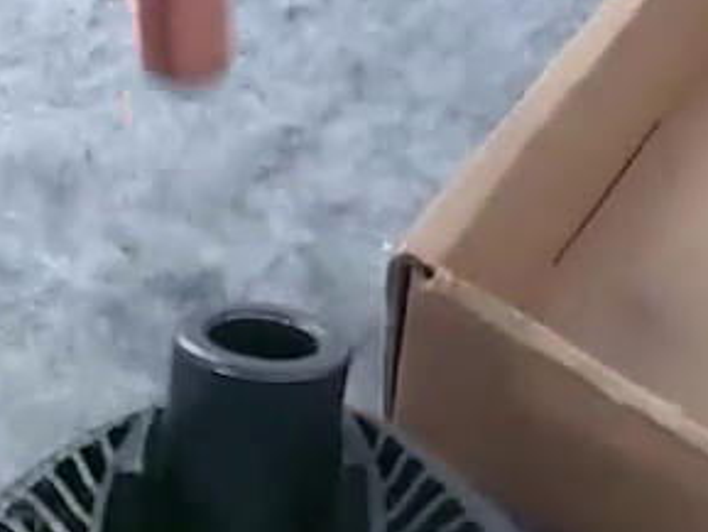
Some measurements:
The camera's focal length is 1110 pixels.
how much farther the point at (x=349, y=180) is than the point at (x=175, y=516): 4.1 inches
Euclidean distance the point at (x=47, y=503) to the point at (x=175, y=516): 0.5 inches
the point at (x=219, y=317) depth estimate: 4.5 inches
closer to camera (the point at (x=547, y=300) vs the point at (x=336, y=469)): the point at (x=336, y=469)
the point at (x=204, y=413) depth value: 4.1 inches
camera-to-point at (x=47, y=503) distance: 4.0 inches
